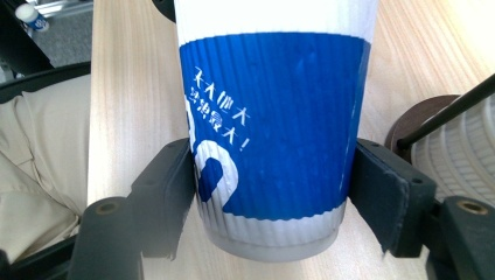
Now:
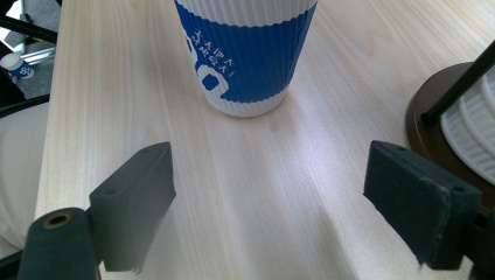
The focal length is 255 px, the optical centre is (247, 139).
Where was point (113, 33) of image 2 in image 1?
[142, 30]
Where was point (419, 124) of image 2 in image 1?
[394, 148]
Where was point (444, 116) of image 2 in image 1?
[415, 144]
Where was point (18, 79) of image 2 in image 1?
[33, 32]
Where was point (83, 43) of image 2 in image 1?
[115, 39]
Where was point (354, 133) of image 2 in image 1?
hidden
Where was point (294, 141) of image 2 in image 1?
hidden
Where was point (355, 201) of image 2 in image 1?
hidden
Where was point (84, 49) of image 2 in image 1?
[117, 45]
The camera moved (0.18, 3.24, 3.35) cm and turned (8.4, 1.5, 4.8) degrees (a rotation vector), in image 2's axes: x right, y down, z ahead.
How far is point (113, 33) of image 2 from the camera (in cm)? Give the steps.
Same point in image 1: (142, 30)
Lens distortion: small
Without the rotation = (142, 30) rotated by (-8.4, -1.5, -4.8) degrees = (132, 80)
Disparity in y = 80 - 33 = 47 px
Pixels from centre = 80 - 139 = -59 px
Depth = (focal length · move down - pixels from centre · move ahead) / disparity = (255 · 3.24 - (-59) · 3.35) / 47 = (826.2 - (-197.65)) / 47 = 1023.85 / 47 = 21.8 cm
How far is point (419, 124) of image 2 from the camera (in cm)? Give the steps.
Same point in image 1: (394, 148)
Lens distortion: small
Without the rotation = (394, 148) rotated by (-8.4, -1.5, -4.8) degrees = (389, 173)
Disparity in y = 173 - 124 = 49 px
Pixels from centre = 173 - 139 = 34 px
Depth = (focal length · move down - pixels from centre · move ahead) / disparity = (255 · 3.24 - 34 · 3.35) / 49 = (826.2 - 113.9) / 49 = 712.3 / 49 = 14.5 cm
